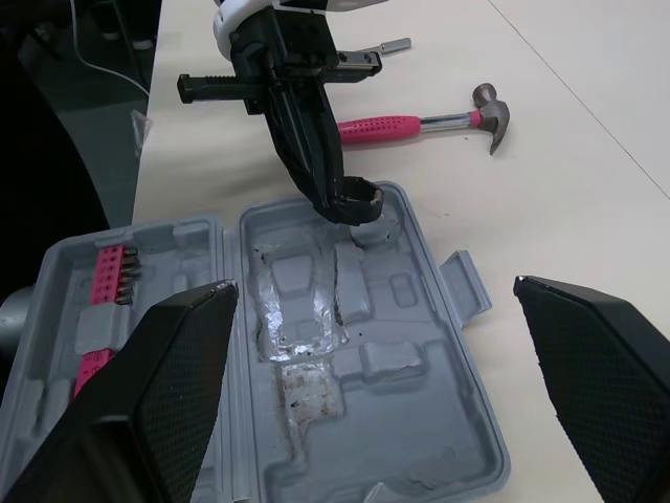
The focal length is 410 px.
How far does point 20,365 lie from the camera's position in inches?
9.12

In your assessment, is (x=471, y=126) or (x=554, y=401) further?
(x=471, y=126)

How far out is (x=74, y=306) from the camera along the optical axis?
0.265 meters

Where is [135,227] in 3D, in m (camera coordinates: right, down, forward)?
(-0.141, -0.017, 0.291)

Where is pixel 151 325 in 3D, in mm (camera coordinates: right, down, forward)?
(-31, 12, 70)

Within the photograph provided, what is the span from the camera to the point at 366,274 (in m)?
0.270

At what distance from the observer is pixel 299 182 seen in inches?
9.55

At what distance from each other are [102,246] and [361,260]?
0.587ft

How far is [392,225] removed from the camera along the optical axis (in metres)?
0.288

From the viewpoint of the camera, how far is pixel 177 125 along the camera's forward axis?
1.294ft

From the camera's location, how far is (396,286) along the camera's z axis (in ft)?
0.859

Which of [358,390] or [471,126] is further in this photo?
[471,126]

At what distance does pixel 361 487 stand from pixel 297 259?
0.140 meters

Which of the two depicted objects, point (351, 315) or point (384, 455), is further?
point (351, 315)

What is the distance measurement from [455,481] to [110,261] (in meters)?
0.244

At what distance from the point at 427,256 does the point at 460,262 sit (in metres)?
0.021

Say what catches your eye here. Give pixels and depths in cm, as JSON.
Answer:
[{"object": "hammer", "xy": [419, 124], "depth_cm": 35.6}]

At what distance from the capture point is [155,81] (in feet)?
1.449
